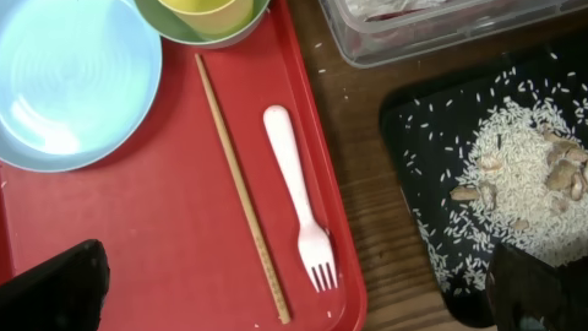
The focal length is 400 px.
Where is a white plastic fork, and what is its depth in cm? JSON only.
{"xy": [298, 190], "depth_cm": 32.9}
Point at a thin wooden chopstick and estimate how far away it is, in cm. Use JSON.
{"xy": [240, 190], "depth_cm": 33.4}
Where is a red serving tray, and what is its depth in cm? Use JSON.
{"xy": [154, 253], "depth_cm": 33.3}
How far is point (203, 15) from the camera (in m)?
0.271
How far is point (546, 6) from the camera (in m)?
0.331
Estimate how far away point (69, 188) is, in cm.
34.4
